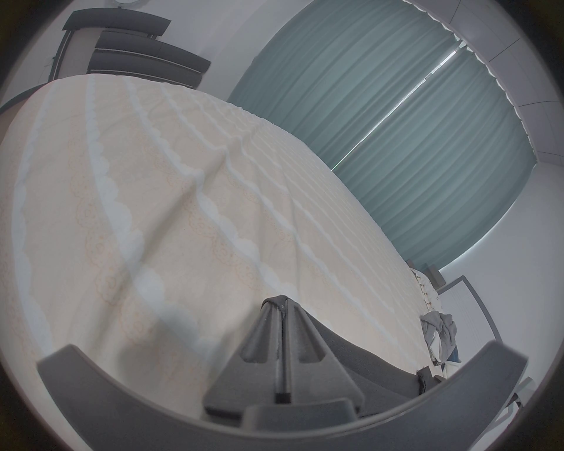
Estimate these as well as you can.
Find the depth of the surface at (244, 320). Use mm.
90 millimetres.
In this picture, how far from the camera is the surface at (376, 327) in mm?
187 millimetres.
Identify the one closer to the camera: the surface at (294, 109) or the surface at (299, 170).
The surface at (299, 170).
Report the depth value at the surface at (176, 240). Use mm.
90 millimetres.
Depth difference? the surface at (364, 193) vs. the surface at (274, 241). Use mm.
1225 millimetres.
